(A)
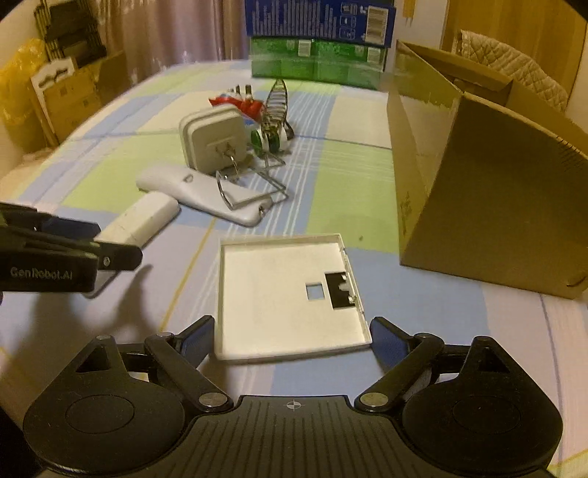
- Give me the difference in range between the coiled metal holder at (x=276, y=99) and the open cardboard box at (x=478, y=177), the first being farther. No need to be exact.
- 17 cm.
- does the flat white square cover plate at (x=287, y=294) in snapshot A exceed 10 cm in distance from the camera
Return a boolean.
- True
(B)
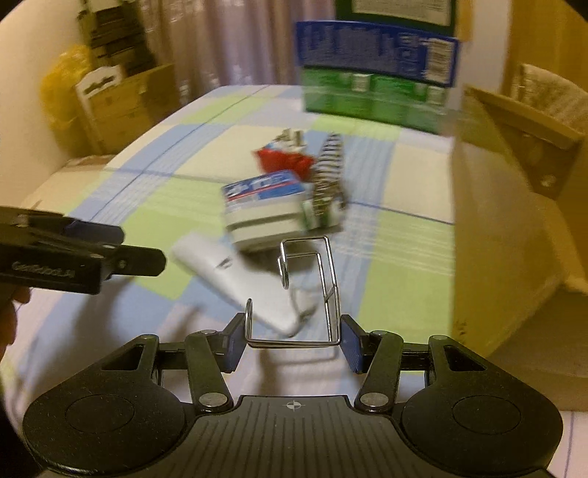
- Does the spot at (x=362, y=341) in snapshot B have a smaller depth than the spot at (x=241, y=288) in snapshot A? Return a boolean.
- True
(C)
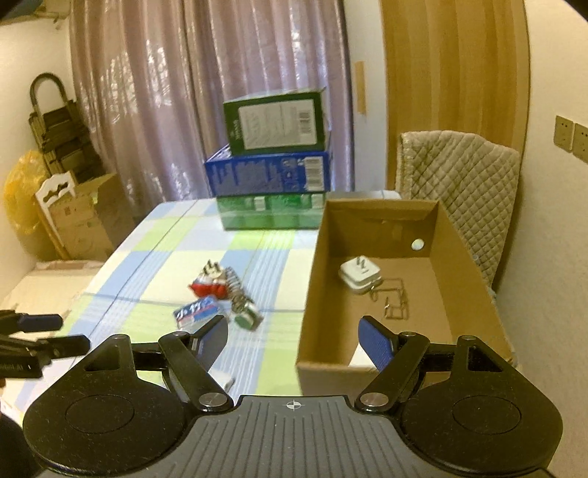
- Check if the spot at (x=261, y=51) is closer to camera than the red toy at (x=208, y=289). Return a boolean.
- False
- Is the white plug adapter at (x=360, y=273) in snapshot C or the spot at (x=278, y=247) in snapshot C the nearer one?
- The white plug adapter at (x=360, y=273) in snapshot C.
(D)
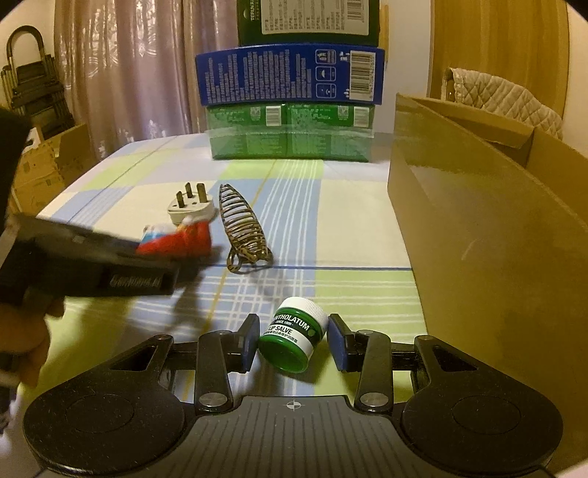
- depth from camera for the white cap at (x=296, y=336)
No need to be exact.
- 12 cm.
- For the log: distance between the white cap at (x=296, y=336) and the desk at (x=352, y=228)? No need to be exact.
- 17 cm.
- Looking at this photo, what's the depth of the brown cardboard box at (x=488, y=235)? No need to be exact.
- 10 cm.
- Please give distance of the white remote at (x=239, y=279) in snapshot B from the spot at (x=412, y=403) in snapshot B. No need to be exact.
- 18 cm.
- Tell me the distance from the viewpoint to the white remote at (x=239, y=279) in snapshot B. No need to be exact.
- 21 cm.
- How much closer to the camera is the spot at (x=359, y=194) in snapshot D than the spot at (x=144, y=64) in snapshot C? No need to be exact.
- 88 cm.
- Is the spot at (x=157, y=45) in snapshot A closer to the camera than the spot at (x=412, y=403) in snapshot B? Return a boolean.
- False
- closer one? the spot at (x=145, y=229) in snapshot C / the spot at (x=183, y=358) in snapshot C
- The spot at (x=183, y=358) in snapshot C.
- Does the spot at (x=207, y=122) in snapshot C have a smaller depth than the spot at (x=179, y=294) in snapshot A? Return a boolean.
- False
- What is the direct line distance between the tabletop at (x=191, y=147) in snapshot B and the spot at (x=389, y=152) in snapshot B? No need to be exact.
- 32 cm.
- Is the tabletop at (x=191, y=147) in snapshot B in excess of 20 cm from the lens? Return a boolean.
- True
